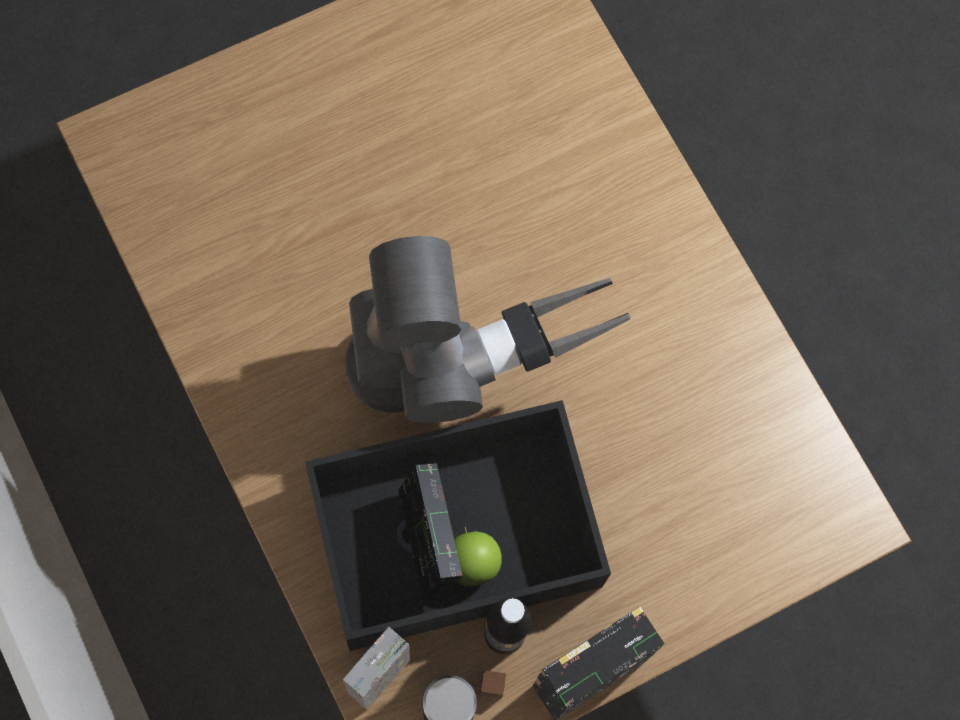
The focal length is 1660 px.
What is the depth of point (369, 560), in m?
2.430
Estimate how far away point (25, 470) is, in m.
2.984
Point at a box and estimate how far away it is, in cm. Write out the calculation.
Pixel: (597, 663)
Edges: (584, 643), (610, 683)
Span in pixels = sqrt((610 - 584)^2 + (683 - 643)^2) = 48 px
Actual span ≈ 6.3 cm
Distance from the camera = focal length * actual span / span in pixels = 1660 * 6.3 / 48 = 217.9 cm
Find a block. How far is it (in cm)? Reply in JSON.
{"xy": [492, 684], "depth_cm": 234.6}
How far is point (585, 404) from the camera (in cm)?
251.4
